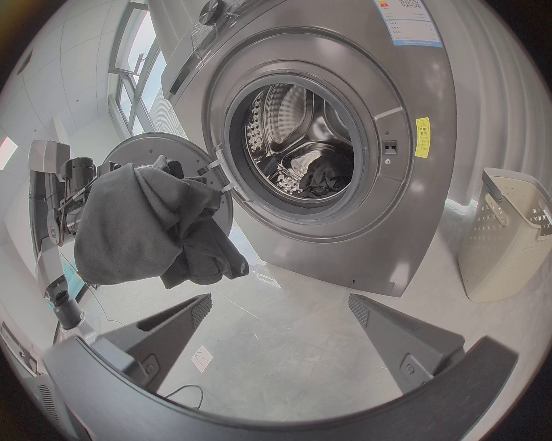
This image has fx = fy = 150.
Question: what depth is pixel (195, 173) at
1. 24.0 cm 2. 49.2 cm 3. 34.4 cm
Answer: 3.

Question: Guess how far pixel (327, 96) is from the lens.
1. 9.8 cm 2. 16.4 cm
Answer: 2.

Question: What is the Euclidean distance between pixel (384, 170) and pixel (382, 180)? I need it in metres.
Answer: 0.018 m

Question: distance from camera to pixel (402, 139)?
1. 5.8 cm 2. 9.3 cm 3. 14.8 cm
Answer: 3.

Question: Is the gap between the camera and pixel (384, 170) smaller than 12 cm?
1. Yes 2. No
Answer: 2.

